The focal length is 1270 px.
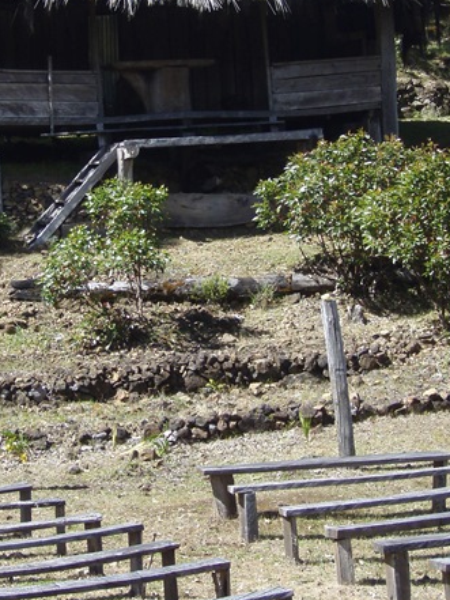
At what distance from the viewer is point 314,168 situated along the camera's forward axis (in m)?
14.4

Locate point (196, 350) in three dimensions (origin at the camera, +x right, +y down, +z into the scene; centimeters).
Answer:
(-29, 51, 1301)

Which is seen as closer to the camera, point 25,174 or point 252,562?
point 252,562

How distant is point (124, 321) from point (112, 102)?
6.38 m

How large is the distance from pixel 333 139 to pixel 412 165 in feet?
21.2

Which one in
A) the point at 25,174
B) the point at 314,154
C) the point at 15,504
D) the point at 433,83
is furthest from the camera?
the point at 433,83

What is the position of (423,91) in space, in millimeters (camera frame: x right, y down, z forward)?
(3992, -4184, 25622)

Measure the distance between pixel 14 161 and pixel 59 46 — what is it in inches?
72.8

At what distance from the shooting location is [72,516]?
26.8ft

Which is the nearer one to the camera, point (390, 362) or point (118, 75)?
point (390, 362)

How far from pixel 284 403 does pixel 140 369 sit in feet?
4.81

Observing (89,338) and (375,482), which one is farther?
(89,338)

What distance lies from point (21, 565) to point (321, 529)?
2.39 meters

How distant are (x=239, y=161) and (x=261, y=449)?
28.4 ft

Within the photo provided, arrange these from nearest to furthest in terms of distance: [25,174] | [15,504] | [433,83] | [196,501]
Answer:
[15,504], [196,501], [25,174], [433,83]

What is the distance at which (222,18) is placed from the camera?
1926 cm

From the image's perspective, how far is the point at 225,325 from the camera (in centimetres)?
1373

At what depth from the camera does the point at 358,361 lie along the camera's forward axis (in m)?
12.8

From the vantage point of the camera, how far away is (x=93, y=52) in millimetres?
18036

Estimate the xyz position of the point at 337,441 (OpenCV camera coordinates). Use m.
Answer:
(0.89, 1.11, 10.22)

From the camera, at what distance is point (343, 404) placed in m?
9.98

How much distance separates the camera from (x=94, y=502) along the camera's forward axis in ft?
30.4

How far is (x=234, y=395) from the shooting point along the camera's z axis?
1225cm
